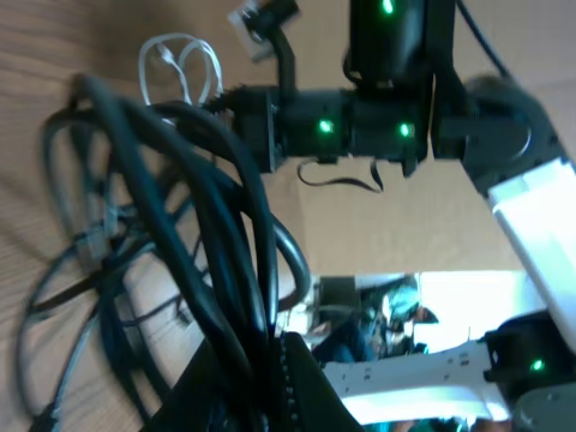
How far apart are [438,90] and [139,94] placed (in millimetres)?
321

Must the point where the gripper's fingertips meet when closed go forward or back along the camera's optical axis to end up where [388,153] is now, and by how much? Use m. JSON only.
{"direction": "forward", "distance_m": 0.200}

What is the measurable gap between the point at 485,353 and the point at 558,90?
0.680 metres

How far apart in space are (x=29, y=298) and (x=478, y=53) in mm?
903

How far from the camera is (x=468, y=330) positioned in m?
3.300

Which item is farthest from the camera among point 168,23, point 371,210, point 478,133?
point 371,210

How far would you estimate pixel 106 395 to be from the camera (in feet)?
1.173

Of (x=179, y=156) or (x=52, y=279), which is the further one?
(x=52, y=279)

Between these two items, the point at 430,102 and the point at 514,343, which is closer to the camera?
the point at 430,102

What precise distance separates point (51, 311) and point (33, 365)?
0.140 ft

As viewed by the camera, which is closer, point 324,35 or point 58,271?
point 58,271

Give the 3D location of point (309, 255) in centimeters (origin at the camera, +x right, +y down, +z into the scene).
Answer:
(5.3, 10.5, 106.0)

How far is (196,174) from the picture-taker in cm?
8.7

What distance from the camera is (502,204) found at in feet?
0.944

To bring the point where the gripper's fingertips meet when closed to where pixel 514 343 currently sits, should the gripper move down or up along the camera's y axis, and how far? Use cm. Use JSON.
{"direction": "down", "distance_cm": 8.7}

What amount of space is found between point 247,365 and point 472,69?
3.041 feet

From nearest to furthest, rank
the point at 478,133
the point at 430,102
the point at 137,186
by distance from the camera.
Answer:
the point at 137,186
the point at 478,133
the point at 430,102

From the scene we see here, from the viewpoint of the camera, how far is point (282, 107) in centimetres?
29.8

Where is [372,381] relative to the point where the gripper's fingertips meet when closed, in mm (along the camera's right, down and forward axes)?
(102, 149, 344)

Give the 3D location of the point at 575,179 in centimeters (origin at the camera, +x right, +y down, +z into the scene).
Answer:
(18.7, -2.4, 27.0)

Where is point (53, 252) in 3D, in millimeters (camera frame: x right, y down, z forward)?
(-198, 31, 311)

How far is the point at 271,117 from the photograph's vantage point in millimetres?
295

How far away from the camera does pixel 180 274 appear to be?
0.080 m

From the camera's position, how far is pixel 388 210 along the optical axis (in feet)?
3.158

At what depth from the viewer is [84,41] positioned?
357 millimetres

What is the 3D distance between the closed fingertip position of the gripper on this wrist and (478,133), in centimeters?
22.4

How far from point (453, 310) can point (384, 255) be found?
2.840 meters
